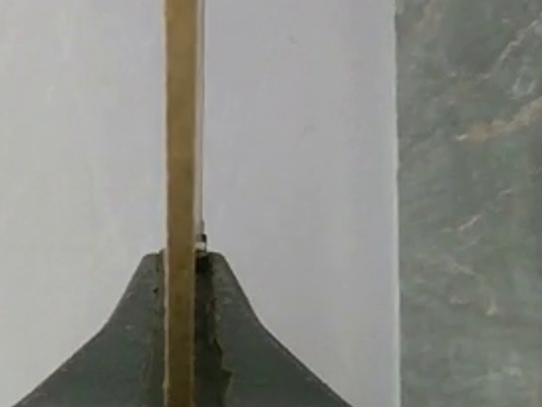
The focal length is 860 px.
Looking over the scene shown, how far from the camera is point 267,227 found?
67.4 cm

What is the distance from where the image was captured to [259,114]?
65.9 centimetres

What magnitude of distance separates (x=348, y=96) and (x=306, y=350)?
0.21 meters

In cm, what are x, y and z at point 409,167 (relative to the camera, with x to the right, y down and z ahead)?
(9.2, -2.5, 59.0)

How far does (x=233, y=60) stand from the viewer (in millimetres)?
647

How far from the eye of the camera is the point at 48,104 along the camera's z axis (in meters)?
0.61

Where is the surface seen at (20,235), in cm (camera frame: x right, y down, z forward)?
(-18.6, 2.3, 62.2)

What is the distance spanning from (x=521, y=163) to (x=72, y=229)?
329mm

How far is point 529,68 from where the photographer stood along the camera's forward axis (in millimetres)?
449

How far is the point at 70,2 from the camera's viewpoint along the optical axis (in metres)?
0.61

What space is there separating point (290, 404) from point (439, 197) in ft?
1.58

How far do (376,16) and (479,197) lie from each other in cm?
22.3

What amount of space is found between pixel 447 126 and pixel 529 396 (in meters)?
0.16

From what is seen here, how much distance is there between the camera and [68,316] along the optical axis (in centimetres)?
64.2

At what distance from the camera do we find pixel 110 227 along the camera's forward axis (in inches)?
25.22

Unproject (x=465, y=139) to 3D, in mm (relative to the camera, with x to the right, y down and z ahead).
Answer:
(113, -38, 515)

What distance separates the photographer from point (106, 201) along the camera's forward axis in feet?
2.09

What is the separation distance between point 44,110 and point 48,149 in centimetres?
2.9
